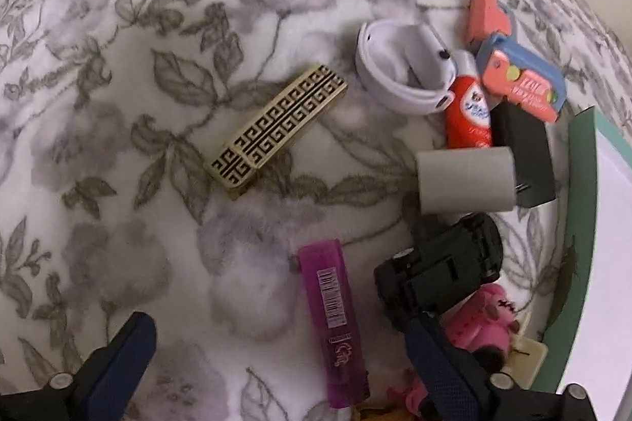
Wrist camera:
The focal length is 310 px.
If x runs from the photo's left edge rightward, is the black toy car's x minus the purple lighter's x negative?
(a) no (b) yes
(a)

If the black toy car were moved halfway toward the purple lighter, would it then be left of the purple lighter in the camera's view?
(a) no (b) yes
(a)

